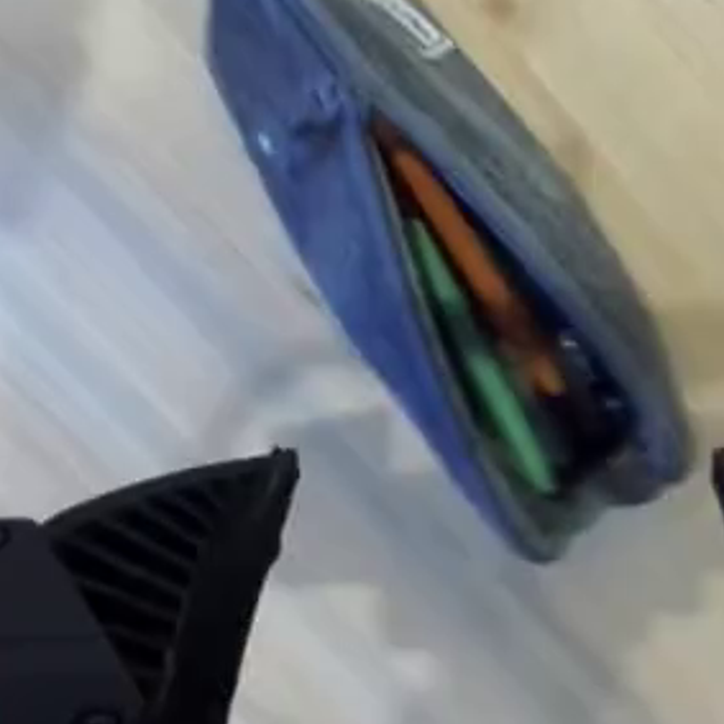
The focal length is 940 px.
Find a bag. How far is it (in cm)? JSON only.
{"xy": [459, 254], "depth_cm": 29.1}
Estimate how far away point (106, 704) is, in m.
0.11
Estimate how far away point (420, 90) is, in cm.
27.5
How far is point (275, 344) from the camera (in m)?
0.36
